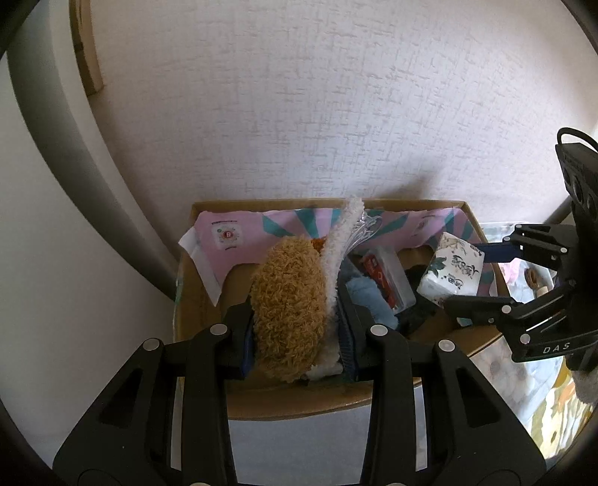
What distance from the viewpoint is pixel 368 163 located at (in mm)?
220

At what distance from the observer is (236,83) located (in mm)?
138

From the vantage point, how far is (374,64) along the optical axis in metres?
0.132

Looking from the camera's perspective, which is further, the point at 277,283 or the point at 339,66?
the point at 339,66

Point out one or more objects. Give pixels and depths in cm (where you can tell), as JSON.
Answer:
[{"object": "brown-and-white plush slipper", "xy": [288, 303], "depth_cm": 9.4}, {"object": "floral cloth", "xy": [516, 378]}, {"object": "textured white wall", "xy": [336, 112], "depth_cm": 17.1}, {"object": "open cardboard box", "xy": [321, 402]}, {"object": "pack", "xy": [450, 273]}]

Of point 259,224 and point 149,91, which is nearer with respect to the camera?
point 149,91

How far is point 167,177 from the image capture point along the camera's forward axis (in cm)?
20.0

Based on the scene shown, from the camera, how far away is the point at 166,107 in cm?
14.0

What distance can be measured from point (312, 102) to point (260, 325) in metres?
0.168

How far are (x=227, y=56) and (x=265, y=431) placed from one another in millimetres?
371

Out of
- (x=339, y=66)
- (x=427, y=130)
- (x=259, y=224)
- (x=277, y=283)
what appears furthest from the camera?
(x=259, y=224)

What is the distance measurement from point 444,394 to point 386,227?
0.236m

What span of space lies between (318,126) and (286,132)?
2.9 centimetres

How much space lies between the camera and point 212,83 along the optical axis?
0.440 feet

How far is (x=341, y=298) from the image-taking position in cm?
10.2

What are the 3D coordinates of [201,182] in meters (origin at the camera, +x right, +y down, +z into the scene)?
(-0.098, -0.063, 0.215)

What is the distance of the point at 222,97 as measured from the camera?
146 mm

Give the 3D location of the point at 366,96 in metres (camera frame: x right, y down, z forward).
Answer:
(0.058, -0.124, 0.158)
